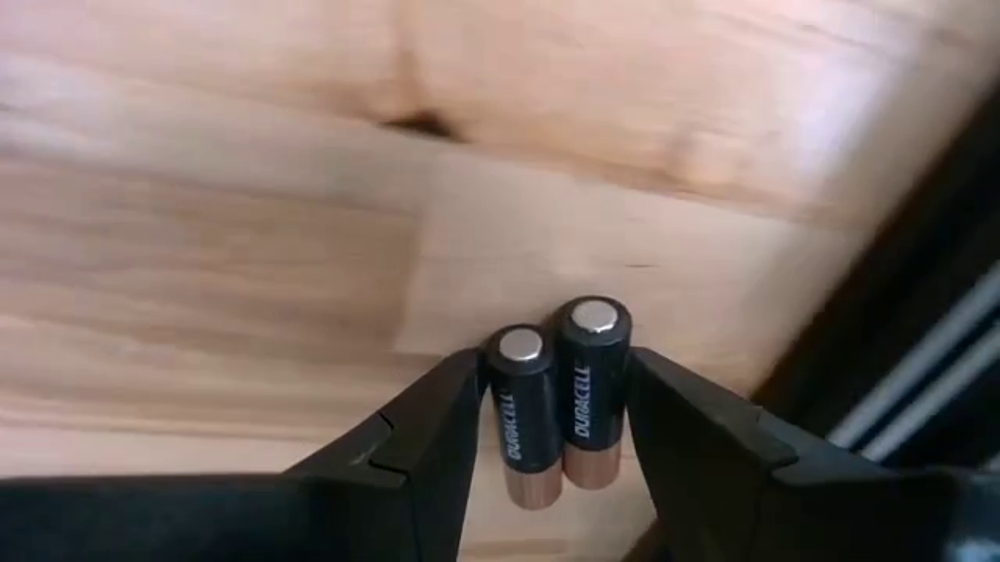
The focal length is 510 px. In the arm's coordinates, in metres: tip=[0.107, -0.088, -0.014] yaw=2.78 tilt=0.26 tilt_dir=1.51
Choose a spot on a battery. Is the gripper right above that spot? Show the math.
Battery: at (519, 358)
Where the gripper would land: (556, 370)
Gap right in the picture ~ -0.009 m
Gap up in the picture ~ 0.010 m
Picture right, in the arm's axes = (cos(yaw), sin(yaw)) = (cos(2.78), sin(2.78)) = (-0.935, 0.354)
Picture up, in the arm's axes = (-sin(yaw), cos(yaw)) = (-0.354, -0.935)
Move = gap right * picture right + gap up * picture up = -0.009 * (-0.935, 0.354) + 0.010 * (-0.354, -0.935) = (0.005, -0.013) m
Target = tip + move = (0.107, -0.088) + (0.005, -0.013) = (0.112, -0.101) m
Distance to move = sqrt(0.005**2 + (-0.013)**2) = 0.014 m
Lined up (within 0.02 m)? 0.014 < 0.02, so yes
